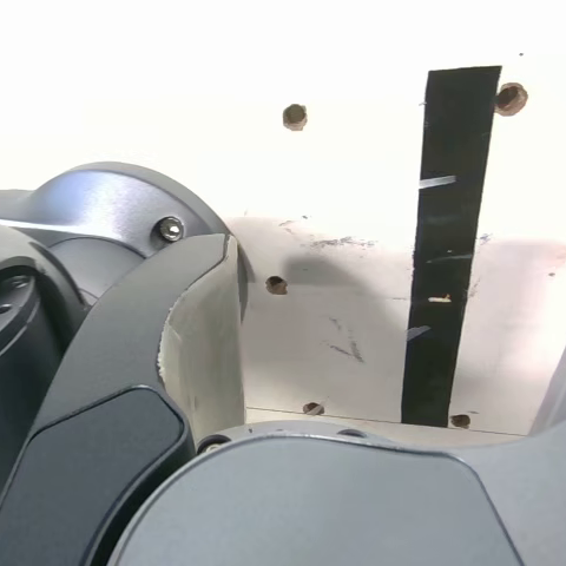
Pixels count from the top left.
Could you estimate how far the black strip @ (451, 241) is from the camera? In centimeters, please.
16.4 cm

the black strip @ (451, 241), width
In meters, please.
0.020 m

